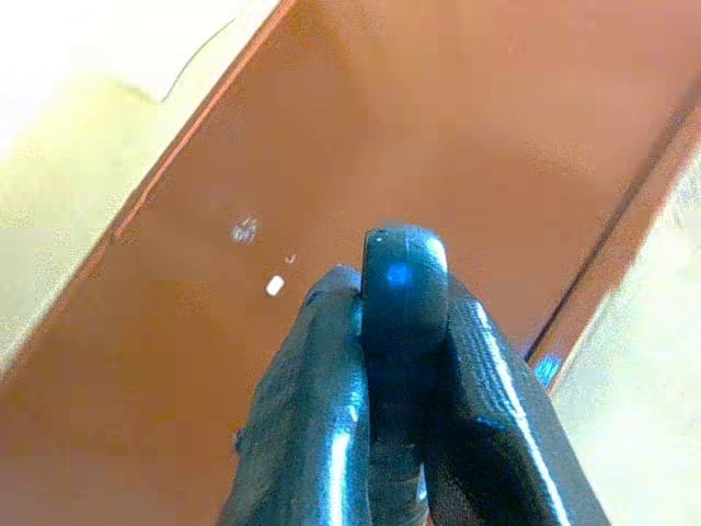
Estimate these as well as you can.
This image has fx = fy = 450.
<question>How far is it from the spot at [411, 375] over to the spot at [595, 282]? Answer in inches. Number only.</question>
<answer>27.0</answer>
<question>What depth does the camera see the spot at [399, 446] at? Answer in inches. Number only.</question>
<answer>2.9</answer>
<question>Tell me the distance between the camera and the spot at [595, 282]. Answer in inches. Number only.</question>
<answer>25.9</answer>
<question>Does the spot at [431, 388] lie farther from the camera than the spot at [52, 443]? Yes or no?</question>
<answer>no</answer>
